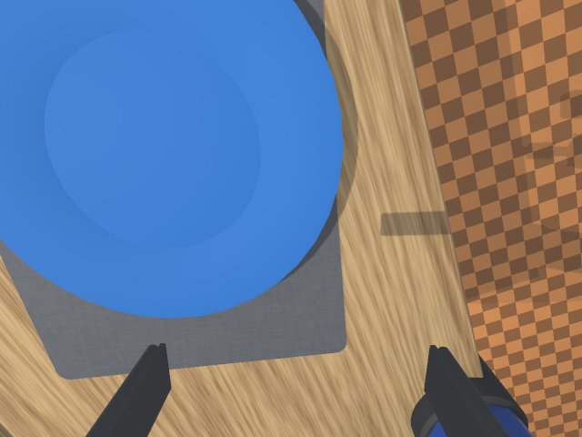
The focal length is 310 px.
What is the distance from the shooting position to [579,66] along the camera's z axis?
73.8 cm

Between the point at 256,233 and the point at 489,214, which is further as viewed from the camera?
the point at 489,214

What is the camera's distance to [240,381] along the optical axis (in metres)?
0.257

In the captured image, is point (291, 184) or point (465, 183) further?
point (465, 183)

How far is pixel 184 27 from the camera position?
0.165 m

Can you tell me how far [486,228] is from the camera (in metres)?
0.874

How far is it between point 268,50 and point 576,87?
94.9 cm

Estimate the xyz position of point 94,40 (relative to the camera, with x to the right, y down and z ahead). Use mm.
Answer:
(-107, -97, 168)

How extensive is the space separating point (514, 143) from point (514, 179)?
0.322ft

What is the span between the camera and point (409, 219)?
8.28 inches

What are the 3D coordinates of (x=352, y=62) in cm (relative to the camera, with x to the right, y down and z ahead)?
(3.5, -9.0, 17.7)

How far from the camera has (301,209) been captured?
0.193 m

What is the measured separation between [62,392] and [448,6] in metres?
0.935

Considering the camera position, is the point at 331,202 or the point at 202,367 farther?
the point at 202,367

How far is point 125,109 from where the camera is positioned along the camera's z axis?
18.0 cm

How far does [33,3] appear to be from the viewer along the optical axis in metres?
0.156

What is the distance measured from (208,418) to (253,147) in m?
0.239

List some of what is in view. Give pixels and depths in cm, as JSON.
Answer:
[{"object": "plate", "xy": [165, 147], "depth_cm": 18.8}]
